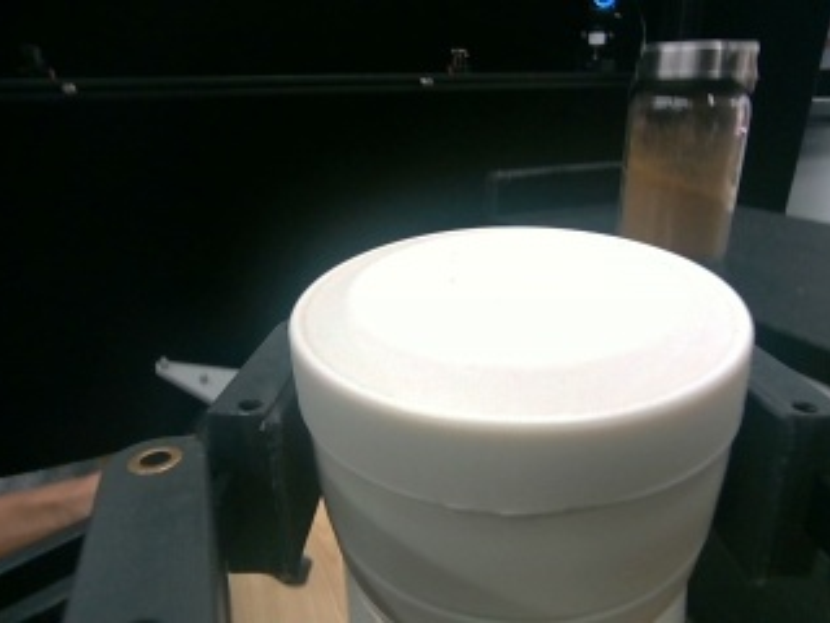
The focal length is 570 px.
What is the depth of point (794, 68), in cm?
124.8
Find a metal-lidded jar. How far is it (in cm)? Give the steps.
Pixel: (693, 73)
Opposite edges: (627, 136), (743, 153)
Size in pixels = sqrt((743 - 627)^2 + (153 - 136)^2) = 117 px
Actual size ≈ 5.6 cm
Depth = focal length * actual size / size in pixels = 570 * 5.6 / 117 = 27.3 cm
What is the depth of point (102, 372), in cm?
124.1
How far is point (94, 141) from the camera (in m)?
1.077
